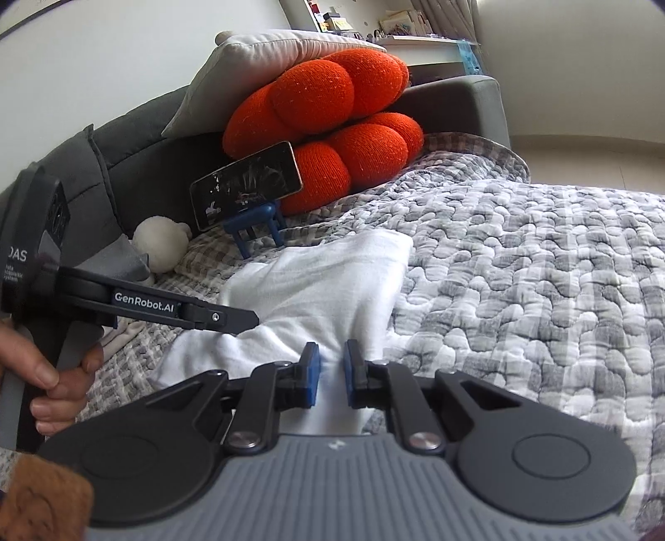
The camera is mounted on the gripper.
How far off is the white plush toy seen at column 160, row 246 from whoever took this picture? A rough figure will do. Write numbers in words.
=> four hundred seventy-two millimetres
is pixel column 276, row 192 nearer to camera compared to the grey headboard seen at column 136, row 166
Answer yes or no.
=> yes
Is it the case that pixel column 480, row 140 lies farther from the camera than pixel column 295, row 26? Answer yes or no.
=> no
Tell me which of pixel column 508, row 256 and pixel column 586, row 329 is more distant from the lens.
=> pixel column 508, row 256
camera-to-pixel column 228, row 25 minus camera-to-pixel column 450, row 199? A rough figure will do. Write numbers in words.
=> five hundred fifty-four millimetres
From the white plush toy seen at column 160, row 246, how far is the grey headboard seen at column 136, row 166? A rough figure will do. Write numbers in words.
=> two hundred eighty-five millimetres
